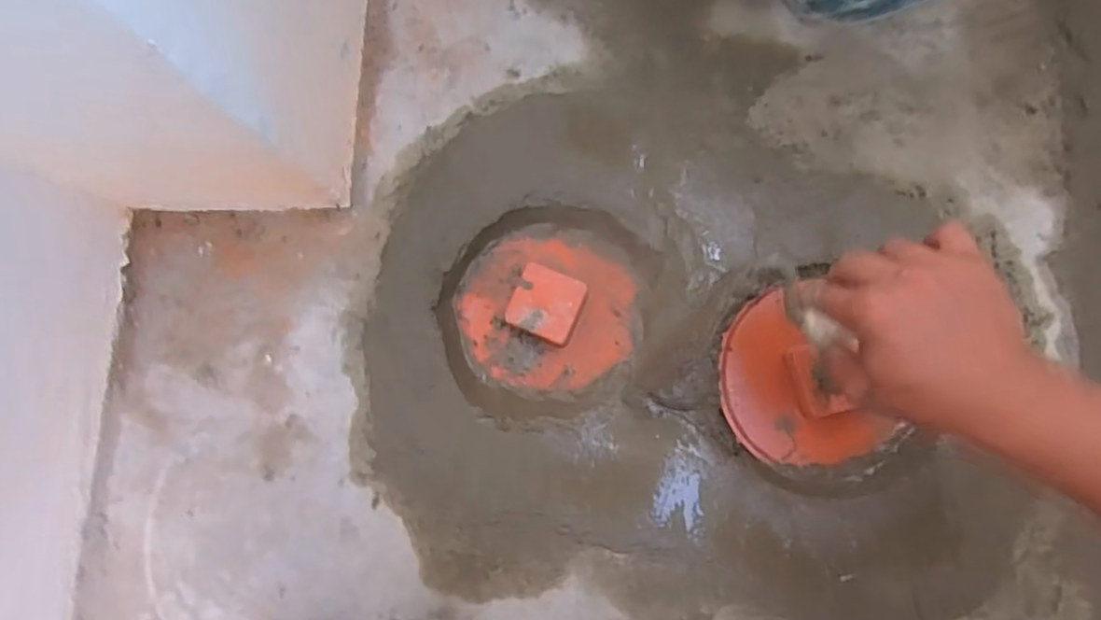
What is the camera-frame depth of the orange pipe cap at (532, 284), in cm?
56.8
